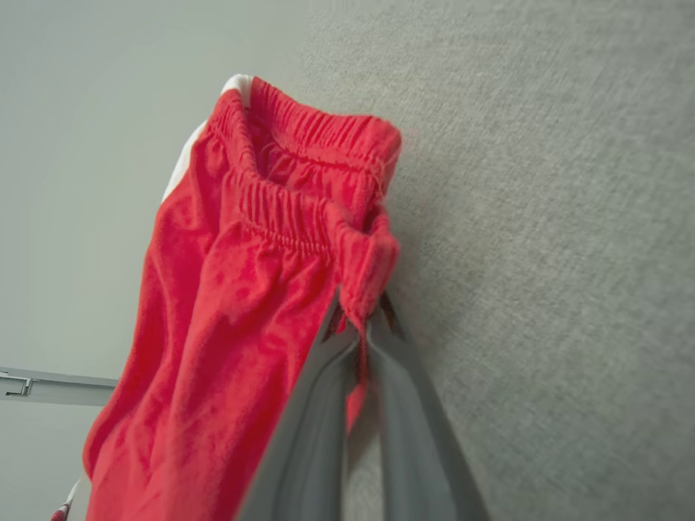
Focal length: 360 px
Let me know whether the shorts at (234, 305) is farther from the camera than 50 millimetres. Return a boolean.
true
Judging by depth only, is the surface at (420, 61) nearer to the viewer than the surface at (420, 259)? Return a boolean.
false
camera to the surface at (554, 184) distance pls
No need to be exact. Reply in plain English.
I'd say 95 millimetres.
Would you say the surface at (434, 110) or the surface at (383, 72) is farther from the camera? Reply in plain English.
It would be the surface at (383, 72).
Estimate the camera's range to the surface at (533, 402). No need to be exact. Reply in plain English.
Depth: 86 millimetres.
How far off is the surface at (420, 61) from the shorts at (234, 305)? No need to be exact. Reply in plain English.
~124 millimetres
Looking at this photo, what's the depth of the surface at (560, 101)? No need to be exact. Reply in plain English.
The depth is 99 millimetres.
